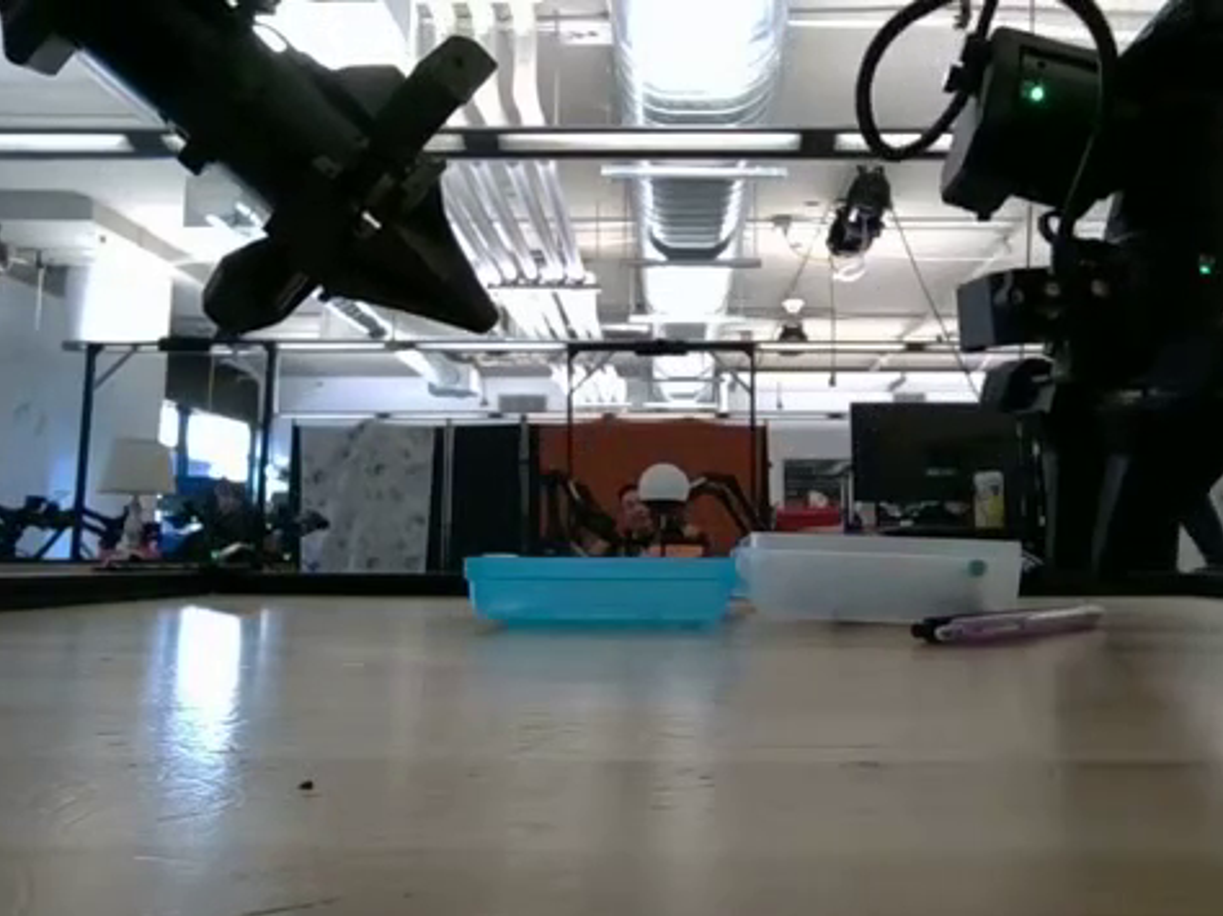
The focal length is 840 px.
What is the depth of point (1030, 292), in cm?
33.6
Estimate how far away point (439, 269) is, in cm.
39.5
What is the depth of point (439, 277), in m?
0.394
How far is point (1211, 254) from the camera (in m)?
0.348
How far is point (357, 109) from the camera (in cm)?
38.4
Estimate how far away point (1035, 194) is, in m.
0.371
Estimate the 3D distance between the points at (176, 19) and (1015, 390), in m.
0.407
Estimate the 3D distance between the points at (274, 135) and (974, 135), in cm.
29.6
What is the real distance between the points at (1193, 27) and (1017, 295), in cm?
13.2
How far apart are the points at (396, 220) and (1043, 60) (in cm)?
29.3
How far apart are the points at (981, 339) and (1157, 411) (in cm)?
7.4
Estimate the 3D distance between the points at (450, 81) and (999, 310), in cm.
23.9
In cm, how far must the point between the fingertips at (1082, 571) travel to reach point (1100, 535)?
2.7
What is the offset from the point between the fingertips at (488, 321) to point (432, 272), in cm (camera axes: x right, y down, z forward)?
-1.8, -1.6, -3.7
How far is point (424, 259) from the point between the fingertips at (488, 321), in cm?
5.2
